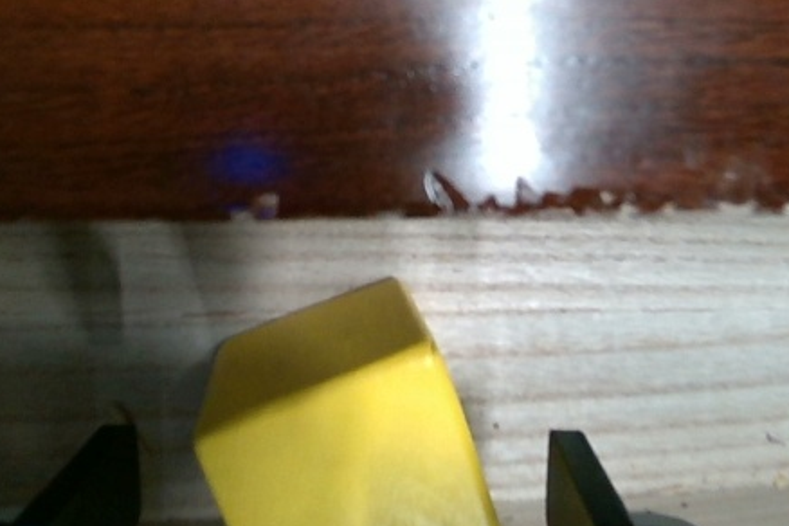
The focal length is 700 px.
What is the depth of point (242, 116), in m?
0.081
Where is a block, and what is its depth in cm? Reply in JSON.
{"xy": [337, 453], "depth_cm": 13.1}
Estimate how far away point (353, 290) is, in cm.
17.5
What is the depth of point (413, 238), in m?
0.177
